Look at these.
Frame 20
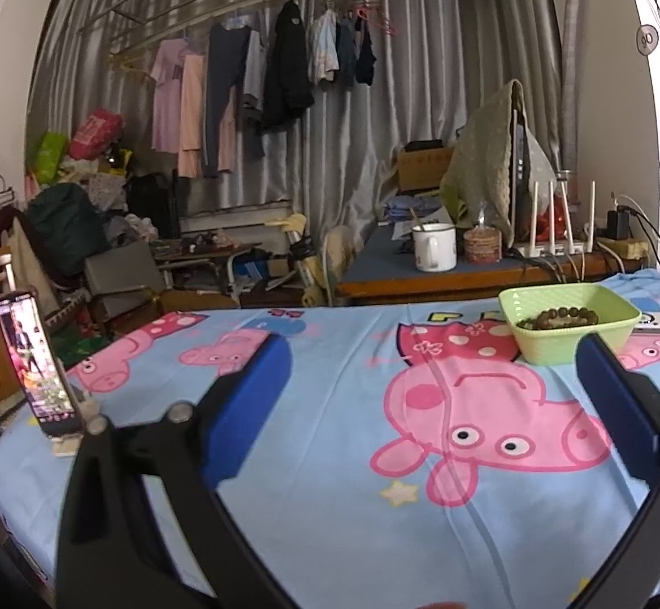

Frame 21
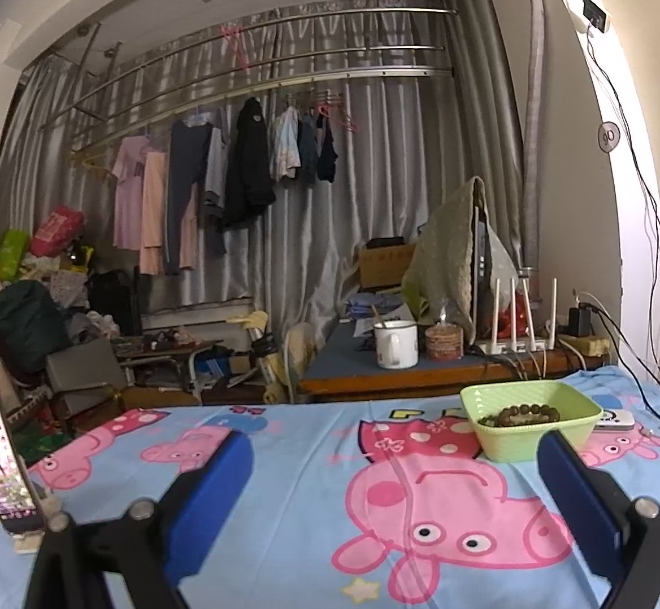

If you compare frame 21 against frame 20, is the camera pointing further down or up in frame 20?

down

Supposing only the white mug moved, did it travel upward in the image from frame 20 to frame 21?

no

